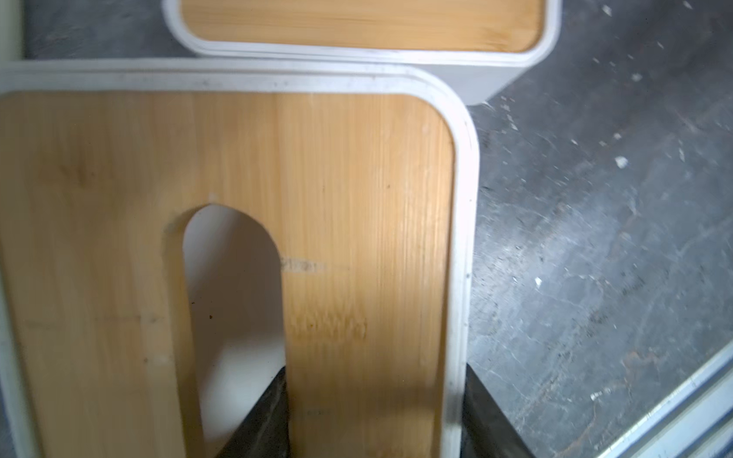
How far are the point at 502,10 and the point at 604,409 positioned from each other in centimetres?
25.5

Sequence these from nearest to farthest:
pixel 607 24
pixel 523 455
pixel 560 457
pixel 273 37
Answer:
pixel 523 455 → pixel 273 37 → pixel 607 24 → pixel 560 457

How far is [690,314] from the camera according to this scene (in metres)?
0.204

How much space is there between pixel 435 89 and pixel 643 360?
261 mm

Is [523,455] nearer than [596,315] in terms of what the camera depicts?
Yes

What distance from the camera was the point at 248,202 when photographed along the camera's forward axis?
0.070 meters

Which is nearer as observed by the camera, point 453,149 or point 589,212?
point 453,149

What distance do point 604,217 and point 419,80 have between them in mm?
206

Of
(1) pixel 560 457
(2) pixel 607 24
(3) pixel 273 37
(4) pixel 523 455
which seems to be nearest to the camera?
(4) pixel 523 455

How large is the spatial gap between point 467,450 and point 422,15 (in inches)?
6.22

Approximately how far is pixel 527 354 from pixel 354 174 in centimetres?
20.2

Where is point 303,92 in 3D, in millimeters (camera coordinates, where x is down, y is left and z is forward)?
(-29, 14, 65)

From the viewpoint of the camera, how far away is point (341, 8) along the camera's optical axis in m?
0.132

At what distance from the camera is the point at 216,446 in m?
0.089

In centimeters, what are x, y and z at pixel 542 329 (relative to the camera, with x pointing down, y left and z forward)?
(6.6, -12.3, 20.3)

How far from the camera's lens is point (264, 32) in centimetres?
13.1

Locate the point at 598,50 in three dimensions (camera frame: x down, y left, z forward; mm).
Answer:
(-114, -159, 190)

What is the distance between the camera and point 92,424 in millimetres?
79

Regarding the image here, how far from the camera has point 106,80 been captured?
6.4 centimetres

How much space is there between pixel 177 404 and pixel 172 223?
0.148ft

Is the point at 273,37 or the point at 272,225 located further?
the point at 273,37

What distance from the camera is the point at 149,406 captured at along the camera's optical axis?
0.079 metres

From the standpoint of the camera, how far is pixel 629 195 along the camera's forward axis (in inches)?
7.77
